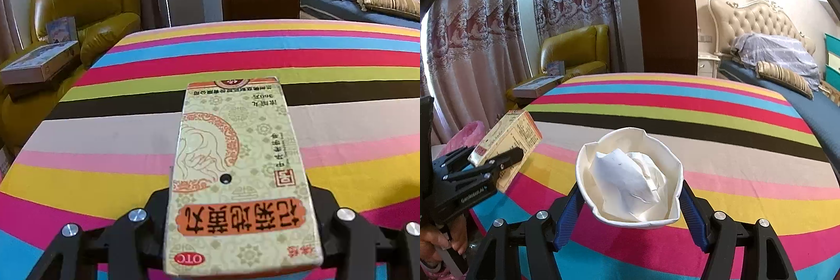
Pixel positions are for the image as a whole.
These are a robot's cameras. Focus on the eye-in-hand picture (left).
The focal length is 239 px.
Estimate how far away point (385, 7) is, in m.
1.152
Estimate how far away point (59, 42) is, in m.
1.013
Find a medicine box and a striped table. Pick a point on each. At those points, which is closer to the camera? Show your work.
Medicine box: pixel (239, 166), depth ≈ 8.7 cm
Striped table: pixel (321, 57), depth ≈ 34.4 cm
Compare the depths: 8.7 < 34.4
Answer: medicine box
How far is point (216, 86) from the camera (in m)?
0.122
